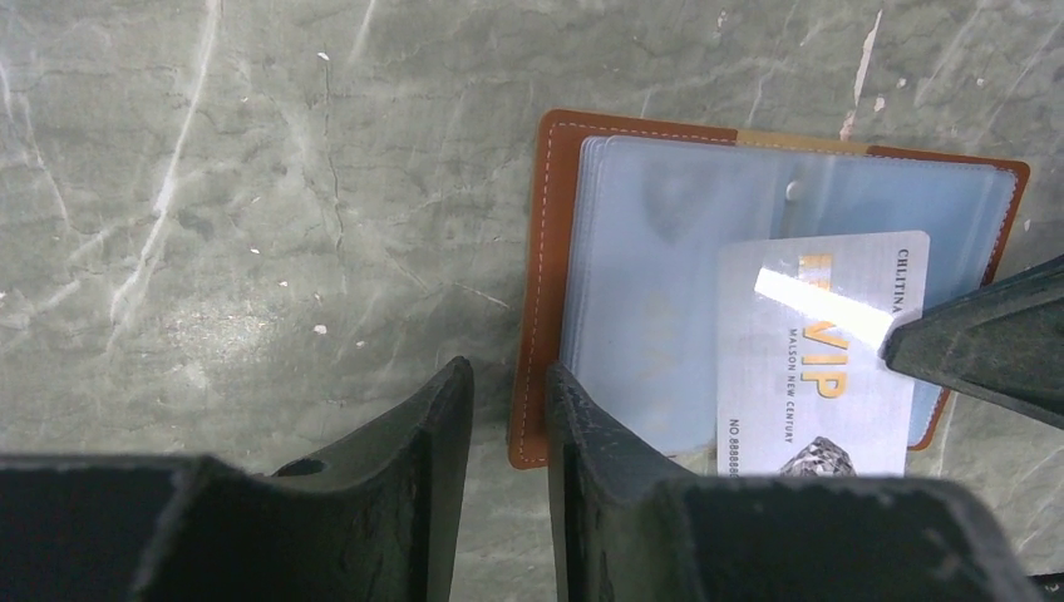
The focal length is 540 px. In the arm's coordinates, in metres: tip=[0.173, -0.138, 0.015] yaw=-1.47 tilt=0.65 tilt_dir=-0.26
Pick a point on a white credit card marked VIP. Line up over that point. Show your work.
White credit card marked VIP: pixel (814, 404)
Going straight down, the gripper lands at: (500, 353)
Error right in the image ≈ 0.094 m
Error up in the image ≈ -0.017 m
Image right, in the arm's axes = (cos(yaw), sin(yaw)) = (cos(-1.47), sin(-1.47)) = (0.101, -0.995)
Image up, in the arm's axes = (-sin(yaw), cos(yaw)) = (0.995, 0.101)
Move = error right * image right + error up * image up = 0.094 * (0.101, -0.995) + (-0.017) * (0.995, 0.101) = (-0.007, -0.095) m
Goal = tip + move = (0.173, -0.138) + (-0.007, -0.095) = (0.166, -0.233) m
Distance to move = sqrt((-0.007)^2 + (-0.095)^2) = 0.095 m
Lined up already (within 0.02 m)? 0.095 >= 0.02, so no
